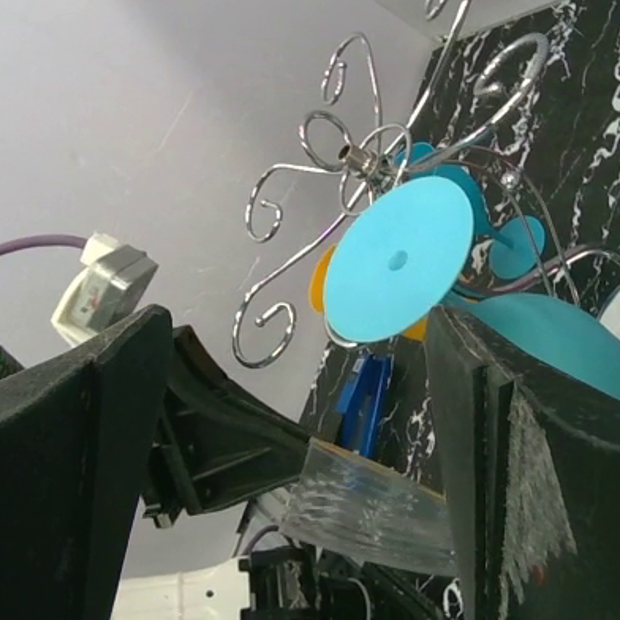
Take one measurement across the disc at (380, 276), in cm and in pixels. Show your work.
Real size ≈ 7.4 cm
Edges: (331, 326), (464, 193)
Size in pixels = √((464 - 331)² + (326 - 193)²) = 188 px
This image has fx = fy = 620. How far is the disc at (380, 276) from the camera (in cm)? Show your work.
Distance = focal length · real size / size in pixels = 620 · 7.4 / 188 = 24.4 cm
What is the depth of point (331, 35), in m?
0.95
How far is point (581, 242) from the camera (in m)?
0.61
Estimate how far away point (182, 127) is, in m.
0.84
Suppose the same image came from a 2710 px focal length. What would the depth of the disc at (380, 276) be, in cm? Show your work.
Distance = focal length · real size / size in pixels = 2710 · 7.4 / 188 = 106.7 cm
